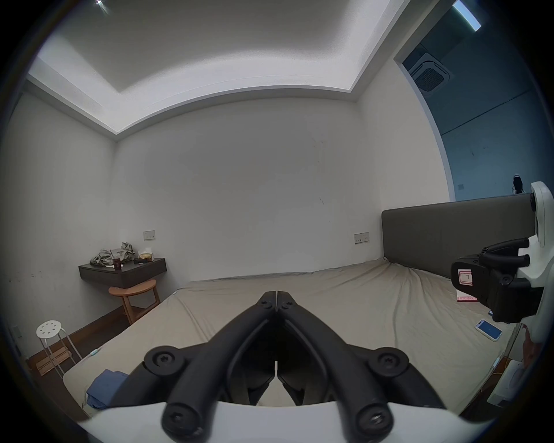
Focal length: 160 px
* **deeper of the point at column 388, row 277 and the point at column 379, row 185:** The point at column 379, row 185.
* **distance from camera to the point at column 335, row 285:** 42.8 inches.
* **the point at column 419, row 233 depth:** 38.3 inches.
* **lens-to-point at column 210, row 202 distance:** 57.6 inches.
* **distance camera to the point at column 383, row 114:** 46.4 inches.
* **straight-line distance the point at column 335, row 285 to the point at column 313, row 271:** 16.4 inches.
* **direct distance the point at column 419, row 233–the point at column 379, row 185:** 29.3 inches.
